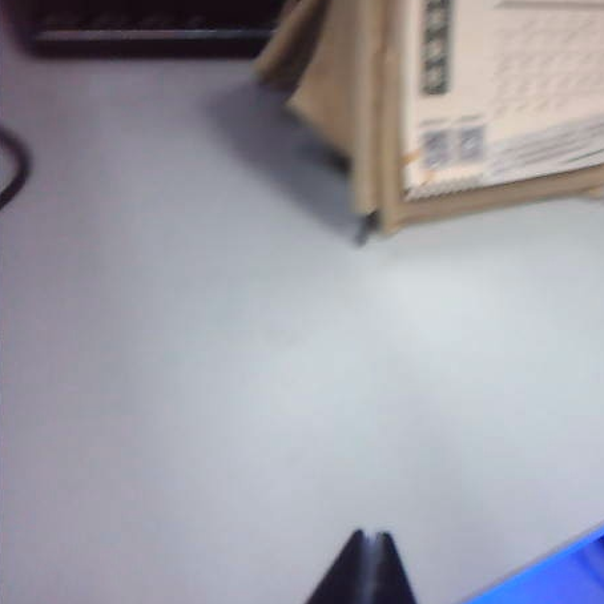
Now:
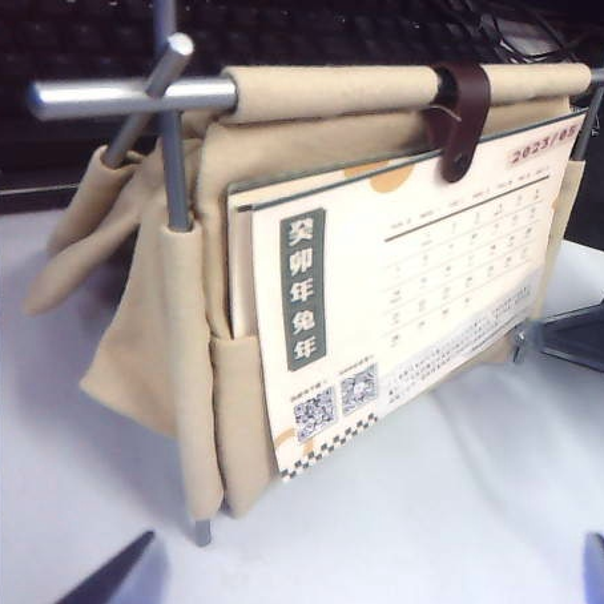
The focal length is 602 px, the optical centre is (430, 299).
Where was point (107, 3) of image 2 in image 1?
out of view
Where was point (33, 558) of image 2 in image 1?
[258, 231]
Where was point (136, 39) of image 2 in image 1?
out of view
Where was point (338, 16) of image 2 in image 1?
out of view
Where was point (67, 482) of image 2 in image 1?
[272, 198]
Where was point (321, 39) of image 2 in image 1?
out of view
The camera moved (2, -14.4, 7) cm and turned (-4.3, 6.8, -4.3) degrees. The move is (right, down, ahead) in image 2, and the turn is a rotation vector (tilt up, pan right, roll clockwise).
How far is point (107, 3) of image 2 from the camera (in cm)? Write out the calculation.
In image 1: out of view, so can't triangulate
Estimated depth ~ 30.8 cm
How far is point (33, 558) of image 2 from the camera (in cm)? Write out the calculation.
In image 1: (258, 231)
Lens distortion: small
Without the rotation = (258, 231) rotated by (4.3, -6.8, 4.3) degrees = (183, 165)
Disparity in y = 165 - 558 = -393 px
Pixels from centre = 165 - 299 = -134 px
Depth = (focal length * move down - pixels from centre * move ahead) / disparity = (602 * (-14.4) - (-134) * 7) / (-393) = (-8668.8 - (-938)) / (-393) = -7730.8 / (-393) = 19.7 cm
